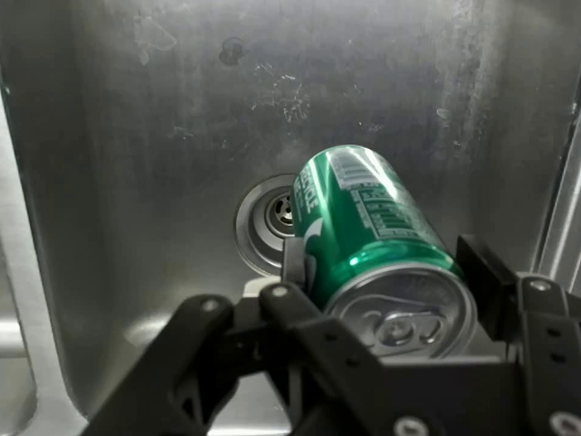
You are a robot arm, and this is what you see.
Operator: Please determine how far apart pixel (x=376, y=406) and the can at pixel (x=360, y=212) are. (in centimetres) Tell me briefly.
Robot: A string stretched from pixel (x=376, y=406) to the can at pixel (x=360, y=212) would measure 9.5 cm.
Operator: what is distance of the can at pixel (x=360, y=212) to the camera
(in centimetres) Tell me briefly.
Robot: From the viewpoint of this photo, the can at pixel (x=360, y=212) is 16.3 cm away.
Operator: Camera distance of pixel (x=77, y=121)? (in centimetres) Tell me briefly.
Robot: The distance between the lens and pixel (x=77, y=121) is 33.3 cm.
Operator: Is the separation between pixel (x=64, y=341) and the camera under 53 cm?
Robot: Yes
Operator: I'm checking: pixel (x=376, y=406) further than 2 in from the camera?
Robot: Yes
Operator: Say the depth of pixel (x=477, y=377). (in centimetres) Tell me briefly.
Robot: The depth of pixel (x=477, y=377) is 9.2 cm.
